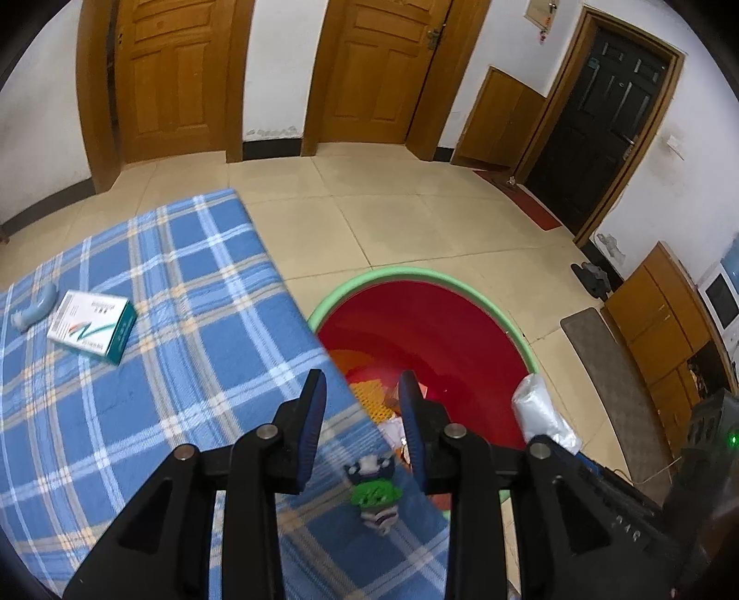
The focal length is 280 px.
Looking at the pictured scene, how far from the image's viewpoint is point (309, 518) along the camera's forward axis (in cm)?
12.6

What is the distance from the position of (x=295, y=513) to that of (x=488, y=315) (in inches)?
10.44

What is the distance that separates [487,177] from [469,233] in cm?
100.9

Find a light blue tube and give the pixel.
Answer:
(36, 309)

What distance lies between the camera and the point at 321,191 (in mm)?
1308

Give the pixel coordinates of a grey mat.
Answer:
(609, 383)

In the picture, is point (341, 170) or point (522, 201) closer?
point (341, 170)

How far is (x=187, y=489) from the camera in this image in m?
0.049

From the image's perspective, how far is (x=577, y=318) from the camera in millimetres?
1174

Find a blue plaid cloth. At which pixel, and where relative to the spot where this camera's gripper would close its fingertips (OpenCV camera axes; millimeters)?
(161,369), offset (-141, 10, 26)

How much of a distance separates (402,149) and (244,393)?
2.166 meters

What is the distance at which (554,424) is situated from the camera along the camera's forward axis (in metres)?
0.144

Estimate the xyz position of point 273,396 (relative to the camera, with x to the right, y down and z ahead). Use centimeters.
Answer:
(-5.9, 5.8, 16.8)

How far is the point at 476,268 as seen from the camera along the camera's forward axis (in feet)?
3.932

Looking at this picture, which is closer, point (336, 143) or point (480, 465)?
point (480, 465)

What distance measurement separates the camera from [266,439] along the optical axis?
0.235 ft

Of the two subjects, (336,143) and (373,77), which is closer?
(373,77)

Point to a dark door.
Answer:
(600, 115)

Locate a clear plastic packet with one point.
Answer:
(538, 406)

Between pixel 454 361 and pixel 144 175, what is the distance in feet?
6.039

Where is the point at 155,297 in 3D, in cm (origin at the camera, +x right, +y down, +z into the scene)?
(-17.3, -0.7, 18.7)

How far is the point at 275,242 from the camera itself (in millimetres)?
1037
